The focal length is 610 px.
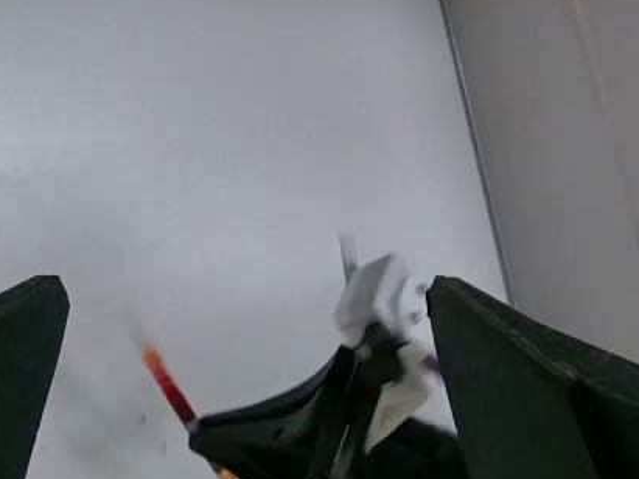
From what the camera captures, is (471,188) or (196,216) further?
(471,188)

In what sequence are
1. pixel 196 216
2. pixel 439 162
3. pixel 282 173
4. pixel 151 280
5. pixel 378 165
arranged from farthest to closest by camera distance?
pixel 439 162
pixel 378 165
pixel 282 173
pixel 196 216
pixel 151 280

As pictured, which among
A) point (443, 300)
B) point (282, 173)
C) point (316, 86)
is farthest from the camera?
point (316, 86)

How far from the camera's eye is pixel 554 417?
0.295 ft

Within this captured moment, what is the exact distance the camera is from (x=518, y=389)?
102mm

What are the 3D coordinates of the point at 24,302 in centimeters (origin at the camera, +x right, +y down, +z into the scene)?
(-6.1, 1.3, 12.2)

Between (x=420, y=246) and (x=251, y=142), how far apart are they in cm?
26.4

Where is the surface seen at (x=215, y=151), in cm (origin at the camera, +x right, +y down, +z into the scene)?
(-8.5, -7.2, 49.1)

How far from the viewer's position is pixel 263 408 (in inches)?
13.51

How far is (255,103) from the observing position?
53.4 cm

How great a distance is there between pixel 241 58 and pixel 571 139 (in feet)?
1.685

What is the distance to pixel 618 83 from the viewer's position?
2.620ft

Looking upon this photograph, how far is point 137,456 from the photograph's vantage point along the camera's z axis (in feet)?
1.316

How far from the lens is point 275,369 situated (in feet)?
1.666

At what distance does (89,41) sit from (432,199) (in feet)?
1.470

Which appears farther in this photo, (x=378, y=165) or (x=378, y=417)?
(x=378, y=165)

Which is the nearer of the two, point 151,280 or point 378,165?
point 151,280

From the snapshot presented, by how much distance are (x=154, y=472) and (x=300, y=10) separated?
44.3 centimetres

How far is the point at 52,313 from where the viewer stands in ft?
0.456

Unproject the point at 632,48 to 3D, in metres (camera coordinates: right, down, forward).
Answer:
(0.390, -0.239, 0.783)

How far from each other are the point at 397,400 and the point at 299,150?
33.8cm

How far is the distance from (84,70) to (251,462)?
0.926ft

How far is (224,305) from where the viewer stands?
47.5 centimetres
